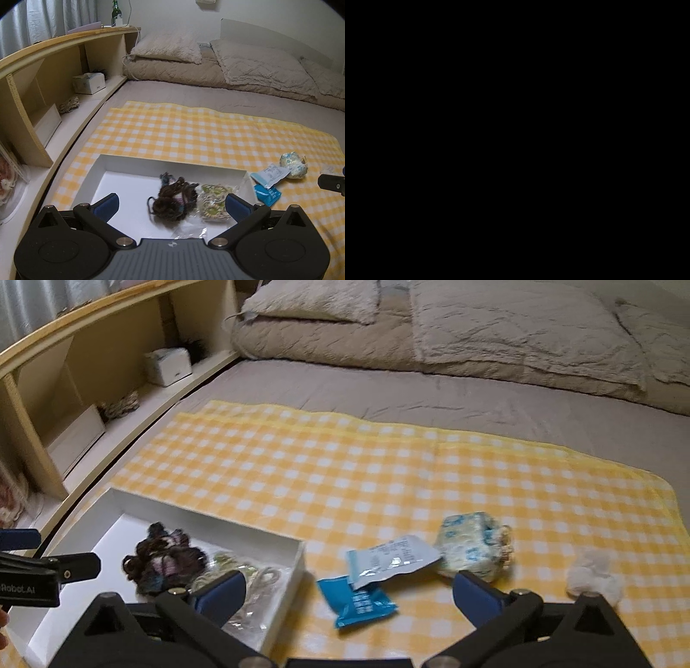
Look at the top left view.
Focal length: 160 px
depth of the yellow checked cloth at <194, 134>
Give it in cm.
47.0 centimetres

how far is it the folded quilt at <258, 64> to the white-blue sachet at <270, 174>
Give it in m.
0.737 metres

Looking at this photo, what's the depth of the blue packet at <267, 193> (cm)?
30.2 centimetres

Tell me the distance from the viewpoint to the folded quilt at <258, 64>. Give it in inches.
28.0 inches

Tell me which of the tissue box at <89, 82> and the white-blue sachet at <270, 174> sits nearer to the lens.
the white-blue sachet

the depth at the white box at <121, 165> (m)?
0.330 metres

